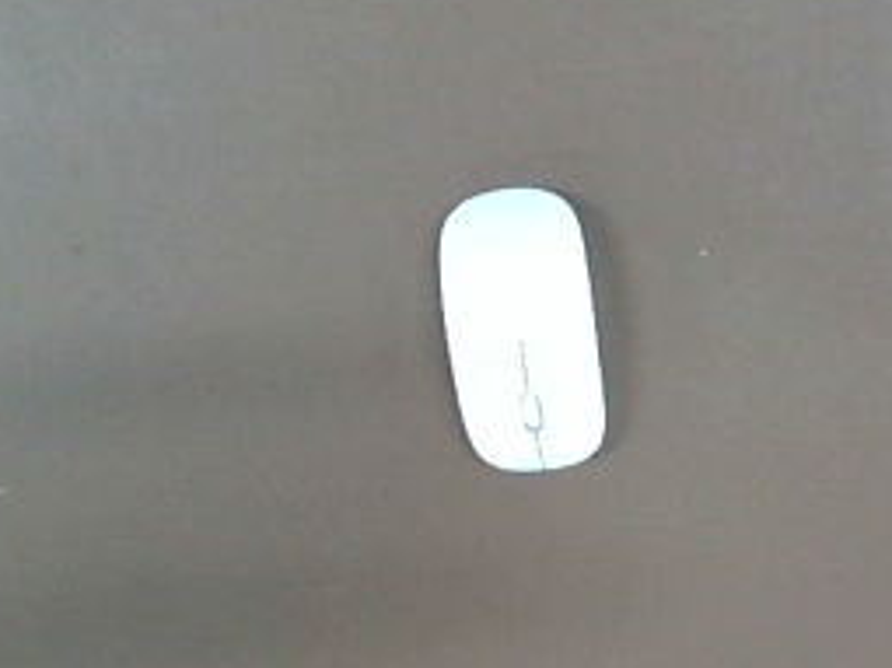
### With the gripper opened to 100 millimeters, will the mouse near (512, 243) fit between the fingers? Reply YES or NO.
YES

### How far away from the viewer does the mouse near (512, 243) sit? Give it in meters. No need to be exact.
0.53

